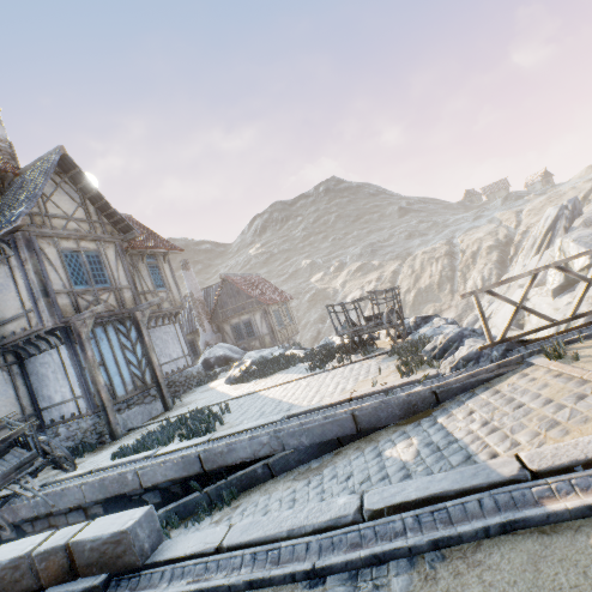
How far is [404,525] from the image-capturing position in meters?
3.10

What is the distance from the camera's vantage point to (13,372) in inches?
493

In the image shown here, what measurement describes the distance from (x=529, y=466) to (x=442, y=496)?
0.76 meters

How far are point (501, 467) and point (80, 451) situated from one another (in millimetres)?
12051

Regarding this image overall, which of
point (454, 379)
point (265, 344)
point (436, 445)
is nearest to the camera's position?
point (436, 445)

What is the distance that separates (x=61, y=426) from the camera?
40.8 feet

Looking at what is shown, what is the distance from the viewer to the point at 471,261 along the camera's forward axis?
5265 cm

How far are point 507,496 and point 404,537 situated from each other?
0.89 m

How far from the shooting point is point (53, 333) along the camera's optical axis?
12.1 metres

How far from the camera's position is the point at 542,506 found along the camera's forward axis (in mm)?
2795

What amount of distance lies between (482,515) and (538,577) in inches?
26.0

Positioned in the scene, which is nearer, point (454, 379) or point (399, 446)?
point (399, 446)

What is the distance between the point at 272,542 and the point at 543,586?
2.19 meters

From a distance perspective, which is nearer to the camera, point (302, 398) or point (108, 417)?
point (302, 398)

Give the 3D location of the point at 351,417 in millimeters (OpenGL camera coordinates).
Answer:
(983, -2146, -6627)

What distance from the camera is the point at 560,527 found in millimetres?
2577

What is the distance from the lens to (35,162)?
13978 millimetres

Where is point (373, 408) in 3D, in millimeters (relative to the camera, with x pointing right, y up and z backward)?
(1341, -1950, -6531)

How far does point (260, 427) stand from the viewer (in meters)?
7.45

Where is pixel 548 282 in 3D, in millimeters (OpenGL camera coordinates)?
(20406, 1034, -30551)

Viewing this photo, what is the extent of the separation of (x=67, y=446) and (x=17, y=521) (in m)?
3.27

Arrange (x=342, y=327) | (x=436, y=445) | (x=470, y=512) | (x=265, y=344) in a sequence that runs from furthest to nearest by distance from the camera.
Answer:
(x=265, y=344) > (x=342, y=327) > (x=436, y=445) > (x=470, y=512)

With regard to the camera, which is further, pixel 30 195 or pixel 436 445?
pixel 30 195
